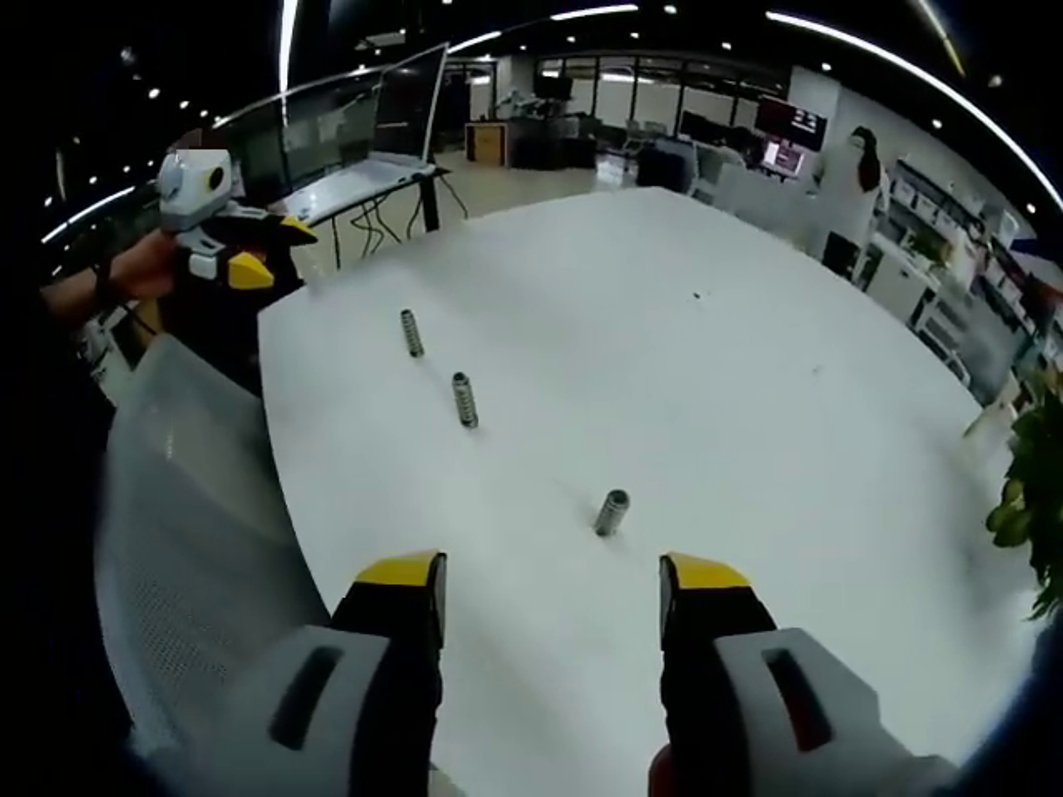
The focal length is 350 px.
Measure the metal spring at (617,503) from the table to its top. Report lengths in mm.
57 mm
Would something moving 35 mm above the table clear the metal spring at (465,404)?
no
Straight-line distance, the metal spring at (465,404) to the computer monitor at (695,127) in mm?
5451 mm
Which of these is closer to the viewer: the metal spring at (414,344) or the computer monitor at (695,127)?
the metal spring
